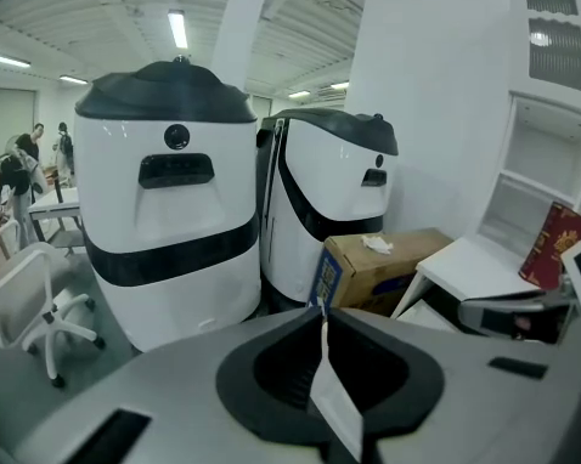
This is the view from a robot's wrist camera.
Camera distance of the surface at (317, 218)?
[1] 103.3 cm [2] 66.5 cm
2
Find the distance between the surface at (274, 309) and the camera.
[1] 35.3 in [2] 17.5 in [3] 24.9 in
1
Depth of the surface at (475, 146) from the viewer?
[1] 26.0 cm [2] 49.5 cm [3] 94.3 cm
2
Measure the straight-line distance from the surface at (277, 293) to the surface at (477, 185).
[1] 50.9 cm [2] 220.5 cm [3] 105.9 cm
3
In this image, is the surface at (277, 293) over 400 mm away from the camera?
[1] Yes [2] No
1
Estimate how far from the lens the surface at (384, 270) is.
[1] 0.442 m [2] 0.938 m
1
